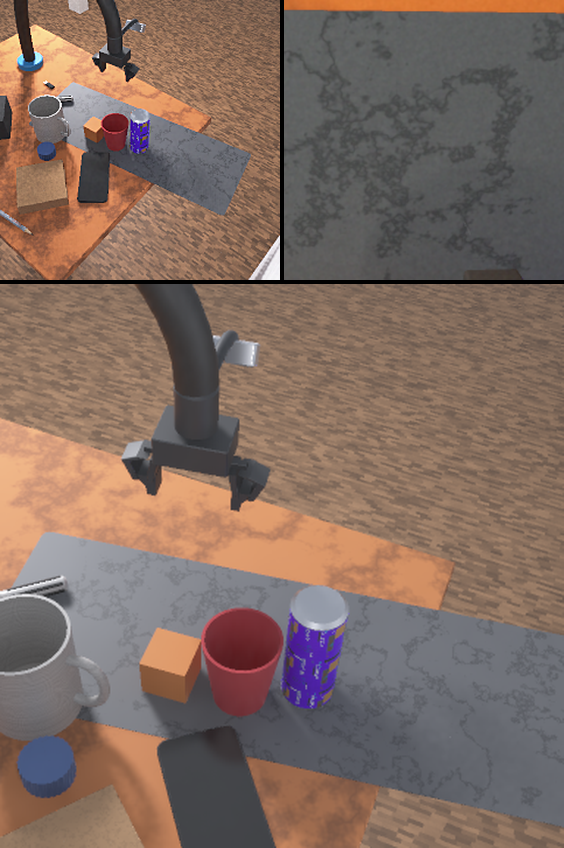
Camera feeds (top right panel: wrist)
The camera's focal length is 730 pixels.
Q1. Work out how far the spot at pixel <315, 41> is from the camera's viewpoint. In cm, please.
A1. 22.9cm

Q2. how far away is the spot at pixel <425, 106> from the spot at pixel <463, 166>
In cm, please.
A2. 2.8cm

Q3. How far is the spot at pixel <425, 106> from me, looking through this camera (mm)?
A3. 246mm

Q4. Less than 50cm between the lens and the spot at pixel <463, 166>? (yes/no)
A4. yes

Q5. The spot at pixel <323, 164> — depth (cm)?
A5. 25.1cm

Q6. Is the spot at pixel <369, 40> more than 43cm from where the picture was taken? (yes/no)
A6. no

